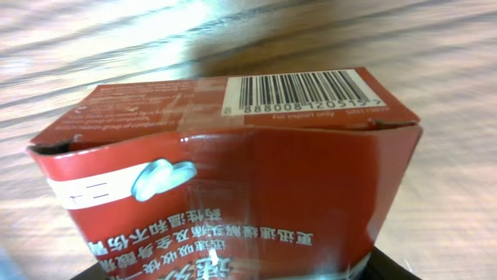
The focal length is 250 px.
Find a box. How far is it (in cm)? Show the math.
Location: (225, 176)
Opposite edges: (55, 192), (404, 170)
Span in the image = sqrt((404 - 55)^2 + (192 - 170)^2) = 350 px
Actual span ≈ 6.7 cm
Depth = focal length * actual span / span in the image = 250 * 6.7 / 350 = 4.8 cm
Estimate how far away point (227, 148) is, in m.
0.05
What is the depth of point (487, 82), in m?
0.10
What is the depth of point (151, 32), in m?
0.10
